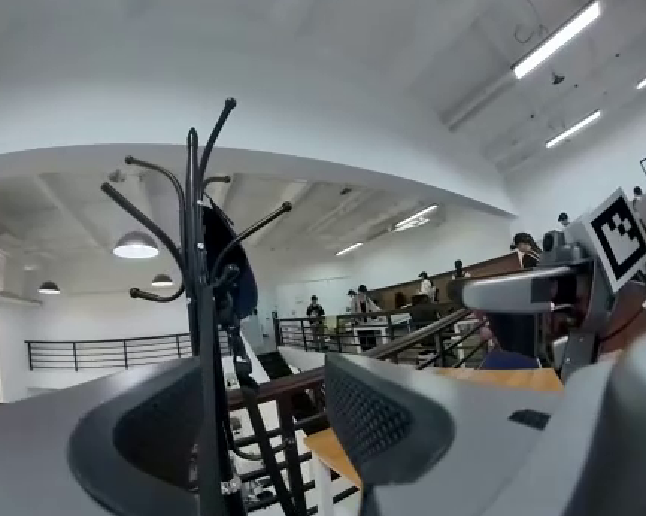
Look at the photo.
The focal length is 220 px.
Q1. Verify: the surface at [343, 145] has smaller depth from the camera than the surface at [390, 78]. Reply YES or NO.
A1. YES

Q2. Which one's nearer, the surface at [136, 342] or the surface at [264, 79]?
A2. the surface at [264, 79]

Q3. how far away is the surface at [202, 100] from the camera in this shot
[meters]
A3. 1.00 m

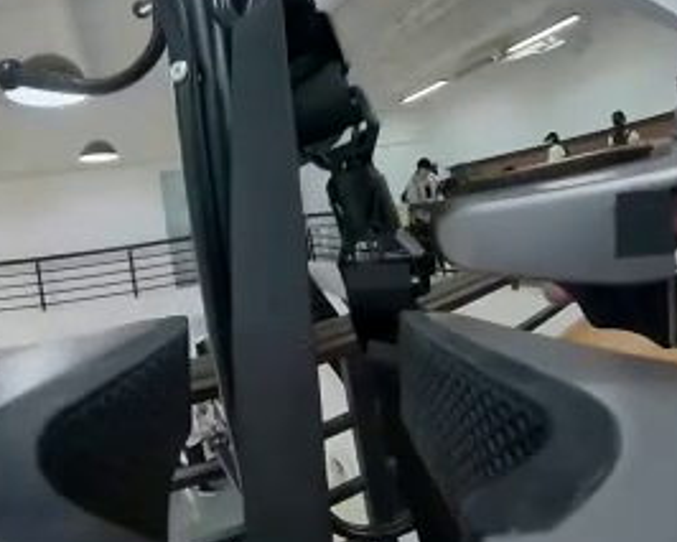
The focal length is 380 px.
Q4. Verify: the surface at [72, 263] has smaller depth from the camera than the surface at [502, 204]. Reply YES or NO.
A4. NO

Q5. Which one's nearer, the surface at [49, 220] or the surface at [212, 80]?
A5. the surface at [212, 80]

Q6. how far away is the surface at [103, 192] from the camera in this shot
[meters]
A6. 5.36 m

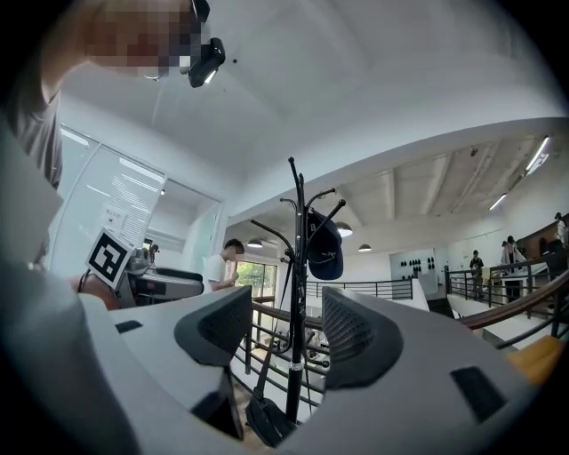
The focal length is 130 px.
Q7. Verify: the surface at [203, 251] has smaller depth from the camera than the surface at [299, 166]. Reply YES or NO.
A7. NO

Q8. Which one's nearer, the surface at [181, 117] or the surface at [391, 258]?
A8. the surface at [181, 117]

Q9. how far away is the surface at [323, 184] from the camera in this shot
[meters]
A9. 1.23 m

